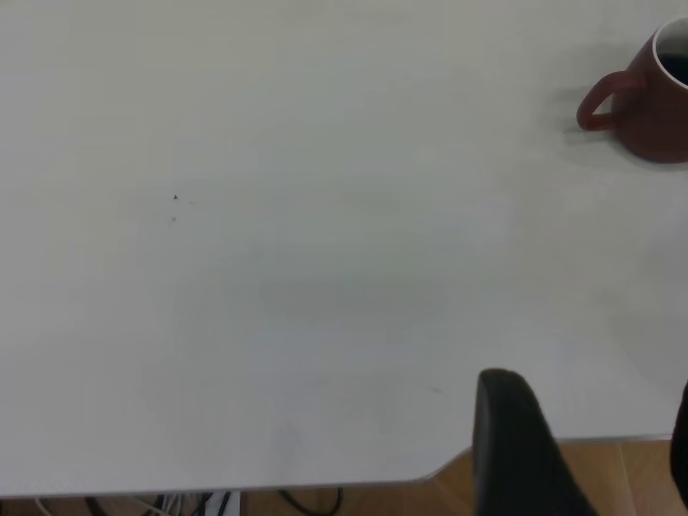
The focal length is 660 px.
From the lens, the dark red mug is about 51 centimetres away.
